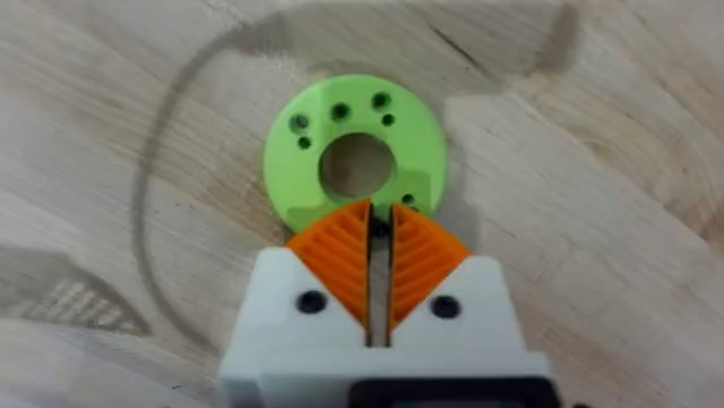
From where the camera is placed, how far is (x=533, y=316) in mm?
252

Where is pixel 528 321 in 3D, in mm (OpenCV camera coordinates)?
(99, 76, 253)

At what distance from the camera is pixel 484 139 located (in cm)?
21.6

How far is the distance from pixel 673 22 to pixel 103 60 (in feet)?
0.902

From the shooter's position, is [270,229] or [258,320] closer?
[258,320]

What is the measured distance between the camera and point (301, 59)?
0.645 feet

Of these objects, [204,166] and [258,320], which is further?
[204,166]

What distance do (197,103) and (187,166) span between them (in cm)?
3.2

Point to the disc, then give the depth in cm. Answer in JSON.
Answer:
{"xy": [329, 125], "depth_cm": 18.9}

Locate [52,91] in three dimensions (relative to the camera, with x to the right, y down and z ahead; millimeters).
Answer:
(-146, -49, 192)

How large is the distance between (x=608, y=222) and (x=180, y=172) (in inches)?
9.26

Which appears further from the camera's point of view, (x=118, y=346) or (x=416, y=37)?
(x=118, y=346)

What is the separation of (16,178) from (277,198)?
128 millimetres

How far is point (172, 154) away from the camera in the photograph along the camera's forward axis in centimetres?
20.5

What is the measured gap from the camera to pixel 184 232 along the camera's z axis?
218 millimetres

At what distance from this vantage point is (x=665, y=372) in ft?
0.901

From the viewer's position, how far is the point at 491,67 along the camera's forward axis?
20.5 centimetres

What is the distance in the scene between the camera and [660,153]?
226 mm
